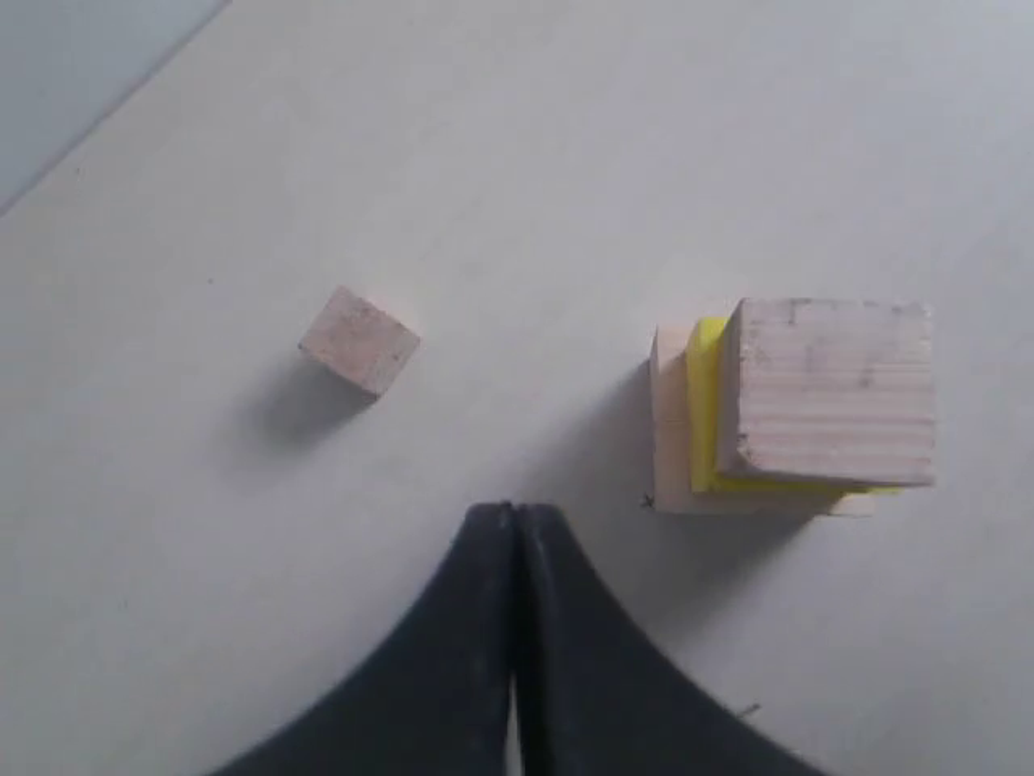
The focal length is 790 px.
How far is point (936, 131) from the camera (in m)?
0.414
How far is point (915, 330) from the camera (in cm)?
21.5
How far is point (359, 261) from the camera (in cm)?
43.9
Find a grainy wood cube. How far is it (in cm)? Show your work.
Pixel: (353, 338)
Opposite edges: (318, 314), (400, 369)
Apparent size = √((400 − 318)² + (369 − 314)²) = 99 px
Physical size ≈ 5.1 cm
Distance = focal length × physical size / apparent size = 790 × 5.1 / 99 = 40.7 cm
